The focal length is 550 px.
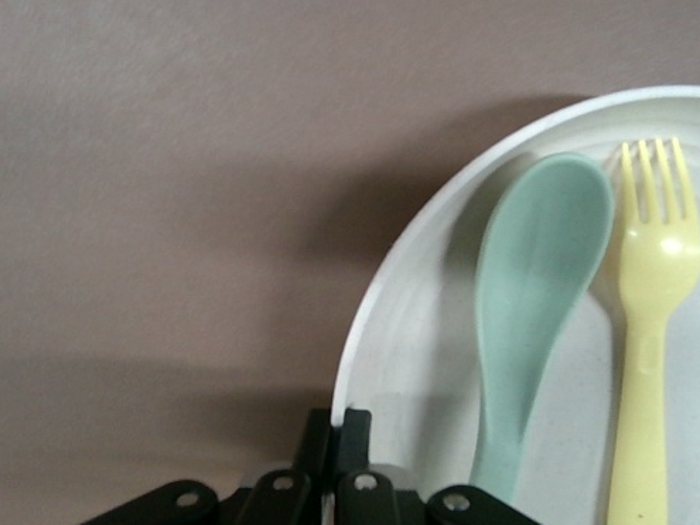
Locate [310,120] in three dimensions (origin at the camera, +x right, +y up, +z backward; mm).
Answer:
(-12, 42, -162)

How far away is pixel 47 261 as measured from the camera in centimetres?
16.5

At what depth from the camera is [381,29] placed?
6.23 inches

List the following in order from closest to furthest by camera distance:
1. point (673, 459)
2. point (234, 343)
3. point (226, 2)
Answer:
point (226, 2) < point (234, 343) < point (673, 459)

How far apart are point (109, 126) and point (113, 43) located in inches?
0.90

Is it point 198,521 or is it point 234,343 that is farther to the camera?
point 234,343

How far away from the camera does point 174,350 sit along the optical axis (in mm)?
174

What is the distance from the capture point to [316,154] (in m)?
0.165

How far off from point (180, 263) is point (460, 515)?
107 mm

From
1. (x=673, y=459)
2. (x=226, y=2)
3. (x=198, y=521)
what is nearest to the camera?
(x=198, y=521)

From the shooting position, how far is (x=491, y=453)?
0.186 m

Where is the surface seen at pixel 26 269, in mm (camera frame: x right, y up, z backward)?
(-96, -2, -165)

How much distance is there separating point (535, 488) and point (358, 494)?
0.111m

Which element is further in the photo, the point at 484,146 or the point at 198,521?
the point at 484,146

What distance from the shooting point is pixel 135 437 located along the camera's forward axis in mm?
179

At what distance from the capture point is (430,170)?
16.9 centimetres

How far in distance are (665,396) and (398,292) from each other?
0.116m

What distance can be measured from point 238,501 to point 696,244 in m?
0.163

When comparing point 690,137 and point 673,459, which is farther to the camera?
point 673,459

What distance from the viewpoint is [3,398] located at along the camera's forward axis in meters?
0.173

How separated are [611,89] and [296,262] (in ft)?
0.370

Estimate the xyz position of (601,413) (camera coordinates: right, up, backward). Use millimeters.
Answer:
(94, -56, -200)

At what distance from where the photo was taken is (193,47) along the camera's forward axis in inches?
6.12
